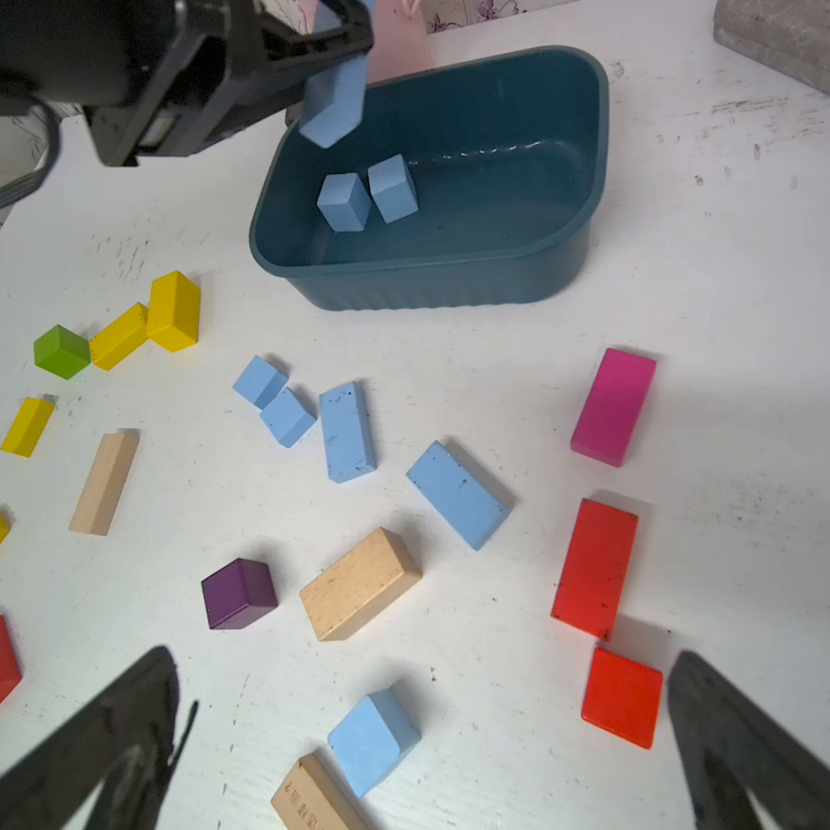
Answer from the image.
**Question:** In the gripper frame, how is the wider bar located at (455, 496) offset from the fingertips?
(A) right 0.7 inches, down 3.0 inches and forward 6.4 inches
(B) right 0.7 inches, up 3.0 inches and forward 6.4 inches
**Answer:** A

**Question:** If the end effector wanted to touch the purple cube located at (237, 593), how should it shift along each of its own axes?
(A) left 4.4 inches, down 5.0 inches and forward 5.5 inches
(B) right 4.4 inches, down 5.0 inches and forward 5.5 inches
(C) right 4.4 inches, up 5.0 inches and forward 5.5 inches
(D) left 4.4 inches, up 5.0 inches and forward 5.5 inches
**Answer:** A

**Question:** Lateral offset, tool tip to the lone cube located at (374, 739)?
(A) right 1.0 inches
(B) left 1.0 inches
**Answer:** B

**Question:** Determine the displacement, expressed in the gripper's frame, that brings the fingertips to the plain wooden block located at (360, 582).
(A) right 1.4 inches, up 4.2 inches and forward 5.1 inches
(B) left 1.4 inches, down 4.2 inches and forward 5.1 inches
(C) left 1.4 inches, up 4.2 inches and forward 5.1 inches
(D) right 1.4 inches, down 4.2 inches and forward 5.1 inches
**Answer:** B

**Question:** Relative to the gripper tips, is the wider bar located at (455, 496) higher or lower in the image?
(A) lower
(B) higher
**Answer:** B

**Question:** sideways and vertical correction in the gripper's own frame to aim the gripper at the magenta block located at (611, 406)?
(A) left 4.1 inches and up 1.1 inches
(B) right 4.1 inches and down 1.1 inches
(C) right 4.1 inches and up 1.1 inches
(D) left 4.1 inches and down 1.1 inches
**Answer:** B

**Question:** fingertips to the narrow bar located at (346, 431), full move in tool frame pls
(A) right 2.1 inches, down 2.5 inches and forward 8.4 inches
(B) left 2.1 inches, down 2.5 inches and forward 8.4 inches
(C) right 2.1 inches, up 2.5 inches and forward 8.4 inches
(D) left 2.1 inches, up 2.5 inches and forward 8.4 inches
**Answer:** B

